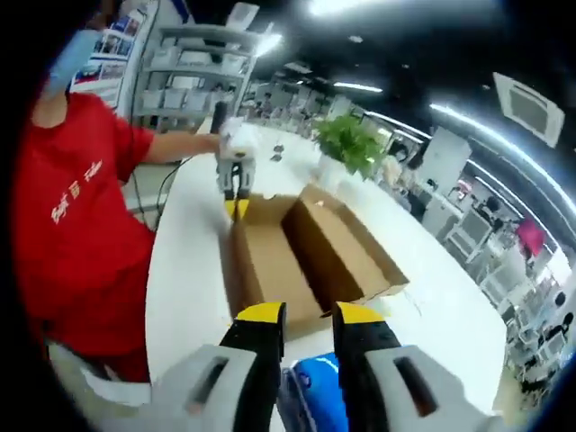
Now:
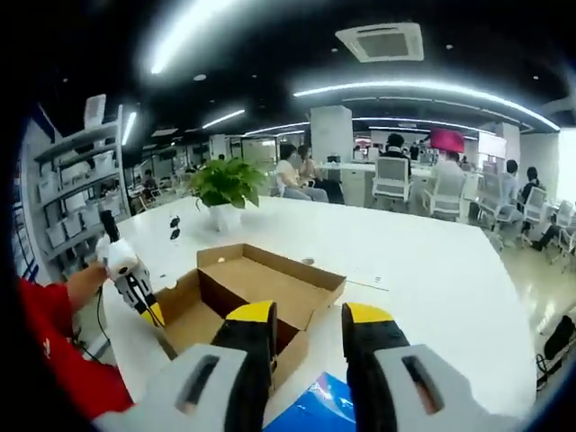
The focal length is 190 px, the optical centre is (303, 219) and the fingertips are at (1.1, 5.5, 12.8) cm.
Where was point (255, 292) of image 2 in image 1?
[340, 247]
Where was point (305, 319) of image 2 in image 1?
[370, 294]
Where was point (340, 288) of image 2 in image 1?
[399, 288]
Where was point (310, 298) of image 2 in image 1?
[377, 281]
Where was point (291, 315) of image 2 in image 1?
[362, 282]
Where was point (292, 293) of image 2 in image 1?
[365, 269]
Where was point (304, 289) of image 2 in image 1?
[375, 271]
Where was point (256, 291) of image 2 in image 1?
[341, 247]
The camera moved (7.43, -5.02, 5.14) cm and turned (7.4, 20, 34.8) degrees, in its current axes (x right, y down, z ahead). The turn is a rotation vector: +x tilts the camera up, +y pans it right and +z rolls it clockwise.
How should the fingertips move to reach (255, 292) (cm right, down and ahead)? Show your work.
Same point in image 1: (340, 247)
Lens distortion: too large to triangulate
Estimated depth ~ 33.3 cm
Right of the camera ~ -9.1 cm
Down from the camera ~ 13.7 cm
From the fingertips = (right, down, depth) - fingertips = (-9.1, 13.7, 33.3) - (1.1, 5.5, 12.8) = (-10.2, 8.2, 20.5) cm
Is that point where the fingertips would close? no
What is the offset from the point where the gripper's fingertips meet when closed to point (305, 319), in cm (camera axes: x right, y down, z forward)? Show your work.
Same point in image 1: (370, 294)
Lens distortion: too large to triangulate
Estimated depth ~ 26.7 cm
Right of the camera ~ 0.3 cm
Down from the camera ~ 15.5 cm
From the fingertips = (right, down, depth) - fingertips = (0.3, 15.5, 26.7) - (1.1, 5.5, 12.8) = (-0.8, 10.0, 13.9) cm
Is that point where the fingertips would close? no
